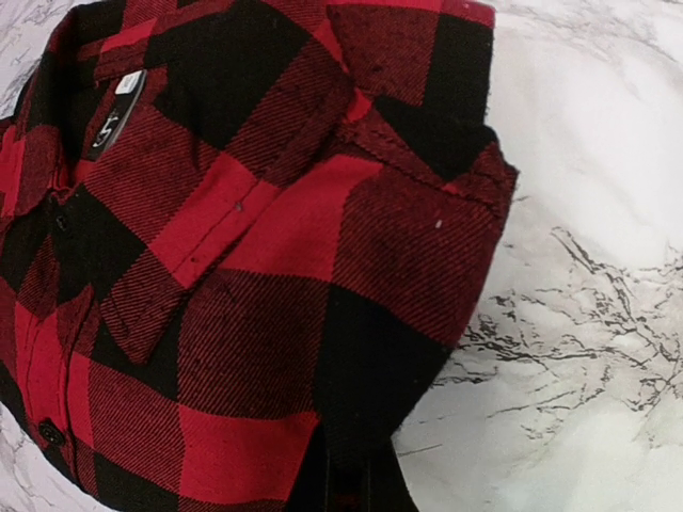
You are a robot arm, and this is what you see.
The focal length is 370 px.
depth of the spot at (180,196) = 92 mm.
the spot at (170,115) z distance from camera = 95 mm.
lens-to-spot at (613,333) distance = 96 mm.
